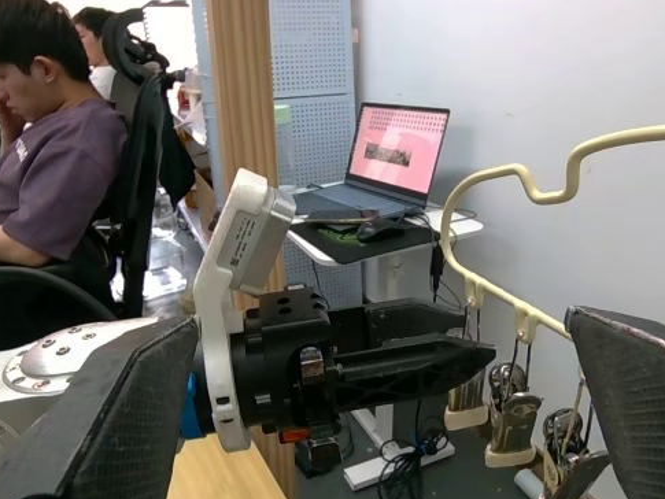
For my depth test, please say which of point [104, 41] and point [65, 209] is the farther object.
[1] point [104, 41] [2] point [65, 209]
1
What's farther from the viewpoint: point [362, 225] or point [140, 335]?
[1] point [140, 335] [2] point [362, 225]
2
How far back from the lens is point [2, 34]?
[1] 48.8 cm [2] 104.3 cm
2
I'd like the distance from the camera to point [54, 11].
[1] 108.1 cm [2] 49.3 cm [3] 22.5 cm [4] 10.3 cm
1
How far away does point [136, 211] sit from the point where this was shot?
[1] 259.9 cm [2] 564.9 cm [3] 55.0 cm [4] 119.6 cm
4
